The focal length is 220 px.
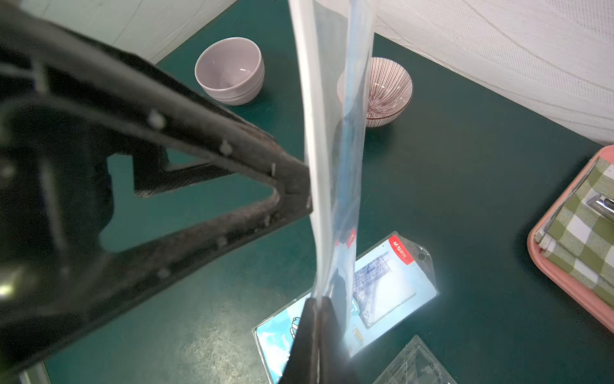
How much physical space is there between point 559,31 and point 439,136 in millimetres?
190

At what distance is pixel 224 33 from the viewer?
51.4cm

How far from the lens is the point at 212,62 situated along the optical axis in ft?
1.307

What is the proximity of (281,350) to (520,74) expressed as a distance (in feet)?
1.729

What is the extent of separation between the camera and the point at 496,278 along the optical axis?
26.6cm

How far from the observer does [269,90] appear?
42.7cm

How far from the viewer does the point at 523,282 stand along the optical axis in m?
0.261

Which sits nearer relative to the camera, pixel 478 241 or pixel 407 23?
pixel 478 241

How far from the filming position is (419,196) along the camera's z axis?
1.037ft

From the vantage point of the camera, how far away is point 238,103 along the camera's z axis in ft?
1.269

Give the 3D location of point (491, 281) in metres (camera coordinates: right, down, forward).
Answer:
(0.232, 0.105, 0.266)

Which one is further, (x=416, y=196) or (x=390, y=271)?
(x=416, y=196)

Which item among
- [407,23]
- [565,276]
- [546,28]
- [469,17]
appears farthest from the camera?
[407,23]

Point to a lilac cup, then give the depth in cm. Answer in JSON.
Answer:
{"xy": [232, 70], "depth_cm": 42.3}

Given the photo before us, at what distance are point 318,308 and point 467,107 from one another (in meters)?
0.425

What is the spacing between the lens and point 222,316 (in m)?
0.294

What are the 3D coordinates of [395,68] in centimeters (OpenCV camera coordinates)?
(14.3, -18.6, 34.3)

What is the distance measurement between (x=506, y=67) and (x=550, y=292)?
32.4cm
